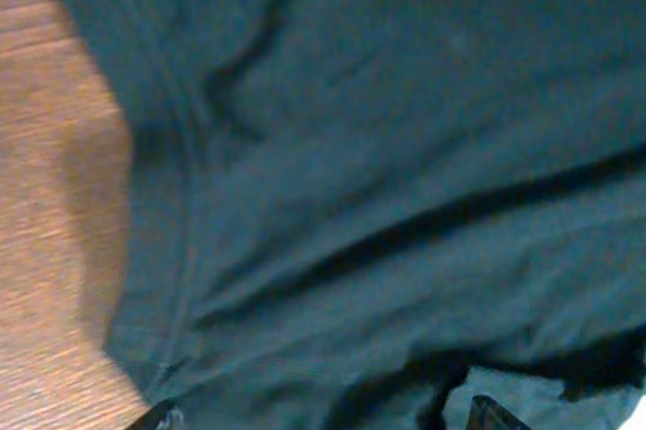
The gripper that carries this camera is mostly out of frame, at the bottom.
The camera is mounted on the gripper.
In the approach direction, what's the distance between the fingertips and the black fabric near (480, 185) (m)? In the pointing direction, the distance still to close between the jaws and the black fabric near (480, 185) is 0.129 m.
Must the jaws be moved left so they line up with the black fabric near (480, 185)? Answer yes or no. no
